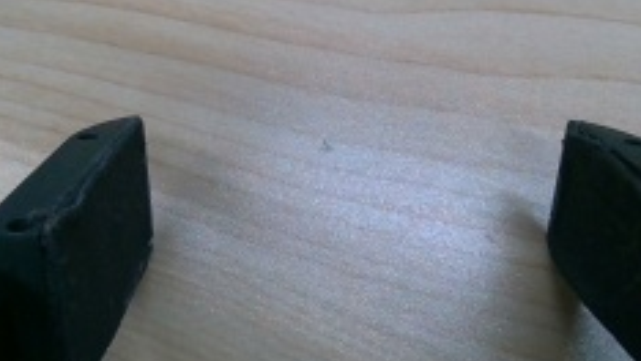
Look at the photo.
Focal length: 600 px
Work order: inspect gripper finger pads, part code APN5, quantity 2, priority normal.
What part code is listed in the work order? APN5
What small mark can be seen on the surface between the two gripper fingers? A tiny dark speck
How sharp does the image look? Soft and slightly blurry
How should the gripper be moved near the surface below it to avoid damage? Keep the fingertips slightly raised so they don't scrape or scratch the surface.
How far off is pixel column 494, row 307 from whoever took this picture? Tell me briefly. 0.103 m, roughly.
